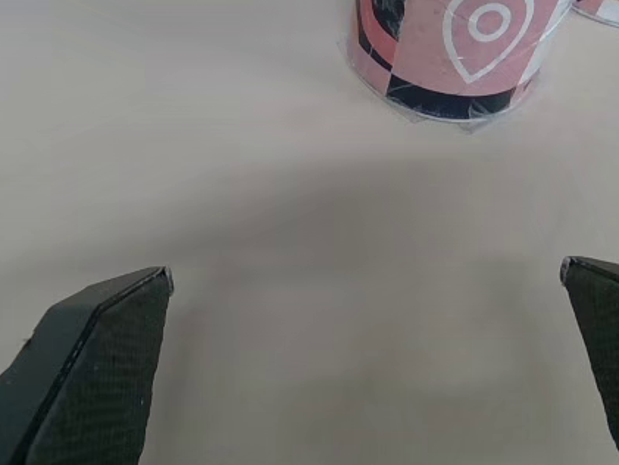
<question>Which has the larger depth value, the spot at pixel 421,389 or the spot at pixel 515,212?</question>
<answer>The spot at pixel 515,212.</answer>
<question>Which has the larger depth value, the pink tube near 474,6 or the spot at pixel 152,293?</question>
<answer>The pink tube near 474,6.</answer>
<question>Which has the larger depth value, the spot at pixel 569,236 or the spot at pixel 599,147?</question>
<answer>The spot at pixel 599,147.</answer>
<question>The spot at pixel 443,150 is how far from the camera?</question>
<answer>159 millimetres.</answer>
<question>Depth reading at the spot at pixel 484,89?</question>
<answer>163 millimetres.</answer>
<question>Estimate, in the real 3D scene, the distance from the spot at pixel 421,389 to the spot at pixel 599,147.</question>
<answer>99 millimetres.</answer>
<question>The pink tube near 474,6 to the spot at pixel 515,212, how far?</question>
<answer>53 millimetres.</answer>
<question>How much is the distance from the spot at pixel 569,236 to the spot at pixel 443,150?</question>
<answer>40 millimetres.</answer>
